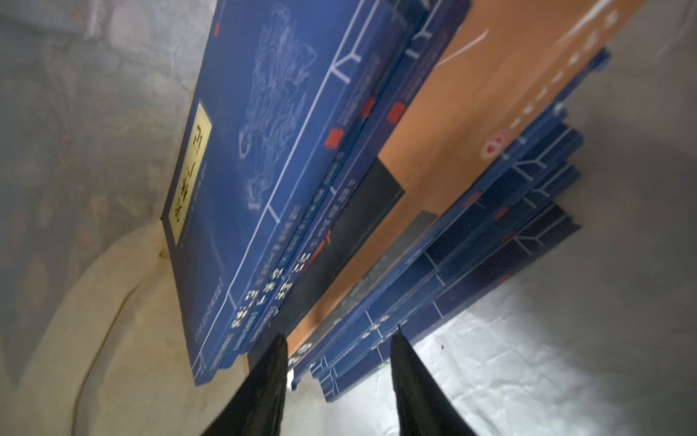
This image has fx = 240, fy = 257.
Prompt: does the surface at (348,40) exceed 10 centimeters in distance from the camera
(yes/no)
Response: No.

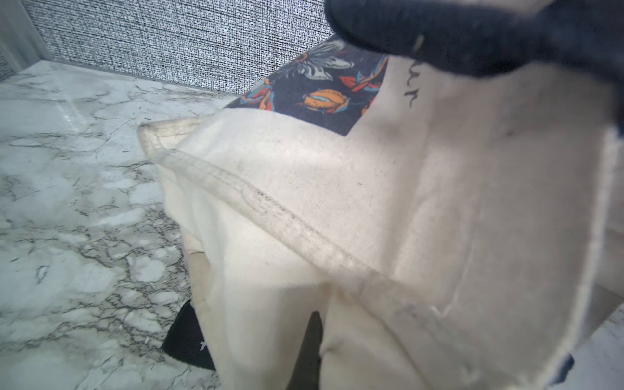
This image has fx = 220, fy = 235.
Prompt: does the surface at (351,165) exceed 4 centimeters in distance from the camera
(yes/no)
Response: Yes.

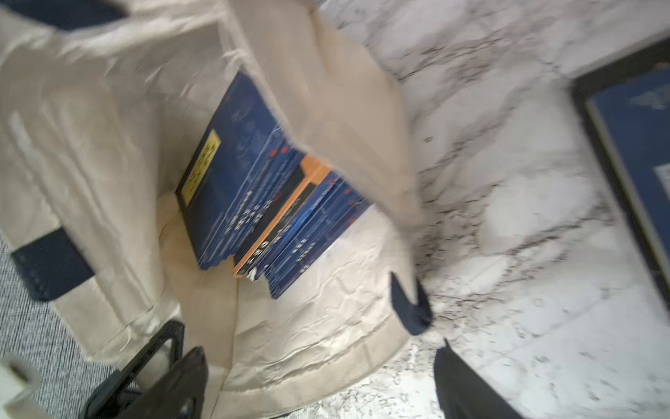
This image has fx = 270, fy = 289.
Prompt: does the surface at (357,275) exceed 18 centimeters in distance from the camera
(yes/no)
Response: Yes.

